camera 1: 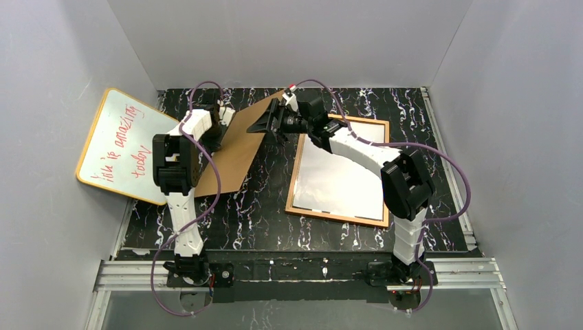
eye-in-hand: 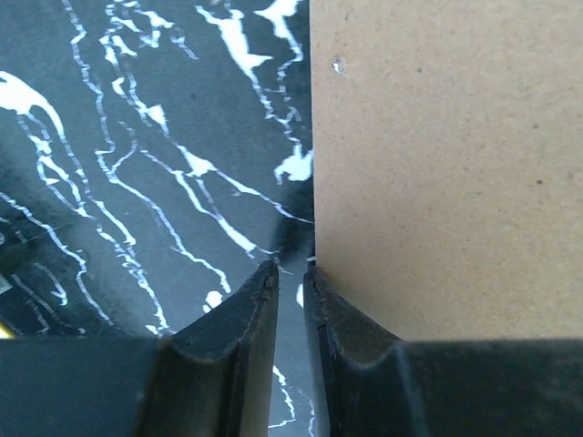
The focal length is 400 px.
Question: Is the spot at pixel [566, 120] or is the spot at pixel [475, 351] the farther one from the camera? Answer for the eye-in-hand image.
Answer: The spot at pixel [566, 120].

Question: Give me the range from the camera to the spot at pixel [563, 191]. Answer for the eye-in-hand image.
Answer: Roughly 106 millimeters.

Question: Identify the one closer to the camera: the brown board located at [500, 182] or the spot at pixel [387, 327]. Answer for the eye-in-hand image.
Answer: The brown board located at [500, 182].

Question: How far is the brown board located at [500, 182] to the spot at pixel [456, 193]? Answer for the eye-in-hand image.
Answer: Roughly 12 millimeters.

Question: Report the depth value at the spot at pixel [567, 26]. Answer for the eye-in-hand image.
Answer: Roughly 87 millimeters.

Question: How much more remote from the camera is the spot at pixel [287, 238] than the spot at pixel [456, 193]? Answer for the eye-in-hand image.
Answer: Roughly 28 millimeters.

